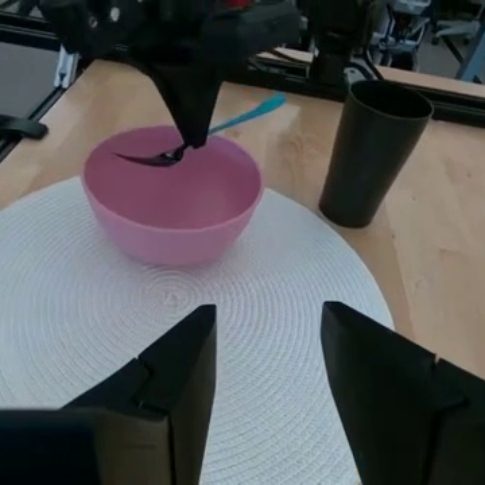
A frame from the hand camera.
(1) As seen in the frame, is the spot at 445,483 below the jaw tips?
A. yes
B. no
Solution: A.
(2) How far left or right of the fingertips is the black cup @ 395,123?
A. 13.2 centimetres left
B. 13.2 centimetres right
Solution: B.
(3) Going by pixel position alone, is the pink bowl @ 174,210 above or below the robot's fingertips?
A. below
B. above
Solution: B.
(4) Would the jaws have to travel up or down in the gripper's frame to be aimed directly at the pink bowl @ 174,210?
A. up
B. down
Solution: B.
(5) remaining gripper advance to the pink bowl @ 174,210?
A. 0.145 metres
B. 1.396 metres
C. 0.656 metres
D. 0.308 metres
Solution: D.
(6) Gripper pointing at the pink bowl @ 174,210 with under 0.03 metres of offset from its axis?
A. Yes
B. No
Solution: B.
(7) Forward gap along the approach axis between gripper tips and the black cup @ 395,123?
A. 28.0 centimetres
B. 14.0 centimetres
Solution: A.
